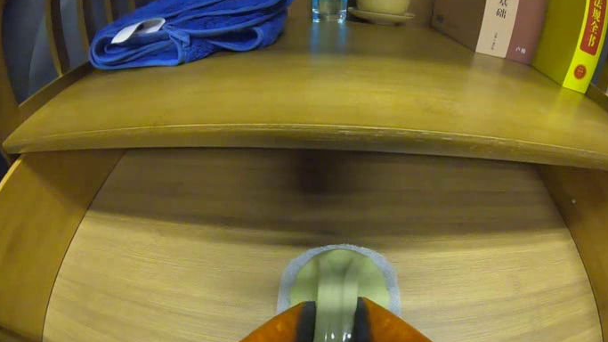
How much is the distance from the open drawer at column 178, row 260 to the desk at column 329, row 100? 17.8 centimetres.
How far is the open drawer at column 178, row 260 from where the picture was taken? 20.8 centimetres.
what depth is the surface at column 181, row 268 at 20.3 centimetres.
distance from camera to the desk at column 329, row 100? 14.6 centimetres.
